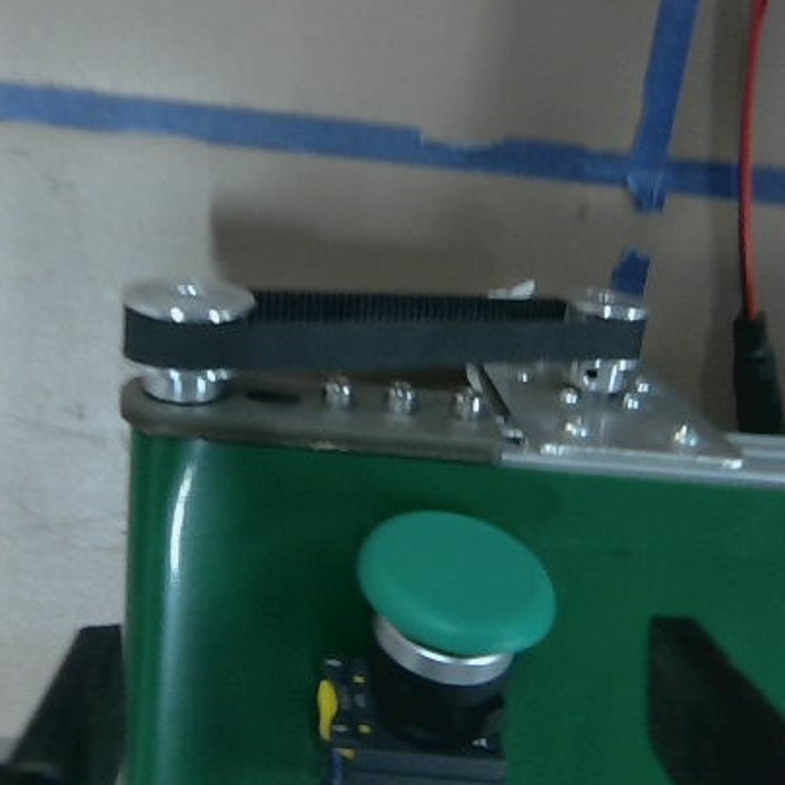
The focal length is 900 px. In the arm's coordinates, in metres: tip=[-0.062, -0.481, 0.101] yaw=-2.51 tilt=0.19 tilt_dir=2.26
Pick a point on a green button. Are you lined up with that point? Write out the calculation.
Green button: pixel (454, 588)
Spot straight below the gripper: (368, 571)
Offset right in the image ≈ 0.017 m
Offset up in the image ≈ -0.001 m
Image right, in the arm's axes = (cos(yaw), sin(yaw)) = (cos(-2.51), sin(-2.51)) = (-0.807, -0.590)
Image up, in the arm's axes = (-sin(yaw), cos(yaw)) = (0.590, -0.807)
Move = offset right · image right + offset up · image up = 0.017 · (-0.807, -0.590) + (-0.001) · (0.590, -0.807) = (-0.014, -0.009) m
Goal = tip + move = (-0.062, -0.481) + (-0.014, -0.009) = (-0.076, -0.490) m
Distance to move = √((-0.014)² + (-0.009)²) = 0.017 m
Lined up (within 0.02 m)? 0.017 < 0.02, so yes
